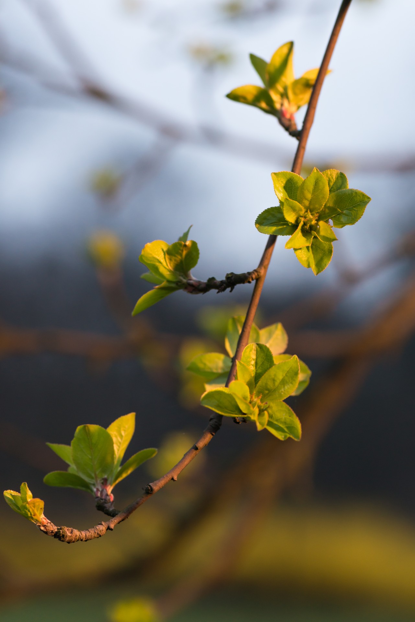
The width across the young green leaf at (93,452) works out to 17 millimetres.
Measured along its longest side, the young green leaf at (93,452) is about 23 millimetres.
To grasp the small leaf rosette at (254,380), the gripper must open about 41 millimetres.
